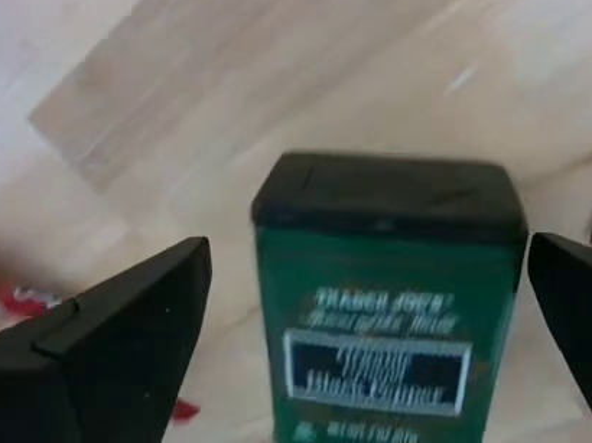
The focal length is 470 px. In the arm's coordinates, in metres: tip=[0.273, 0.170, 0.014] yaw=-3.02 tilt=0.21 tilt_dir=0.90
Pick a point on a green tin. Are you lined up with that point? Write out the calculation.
Green tin: at (386, 290)
Spot straight below the gripper: (383, 259)
Error right in the picture ≈ 0.002 m
Error up in the picture ≈ -0.001 m
Picture right, in the arm's axes = (cos(yaw), sin(yaw)) = (cos(-3.02), sin(-3.02)) = (-0.993, -0.121)
Picture up, in the arm's axes = (-sin(yaw), cos(yaw)) = (0.121, -0.993)
Move = error right × picture right + error up × picture up = 0.002 × (-0.993, -0.121) + (-0.001) × (0.121, -0.993) = (-0.002, 0.001) m
Target = tip + move = (0.273, 0.170) + (-0.002, 0.001) = (0.271, 0.171) m
Length of the move = √((-0.002)² + 0.001²) = 0.002 m
Lined up (within 0.02 m)? 0.002 < 0.02, so yes
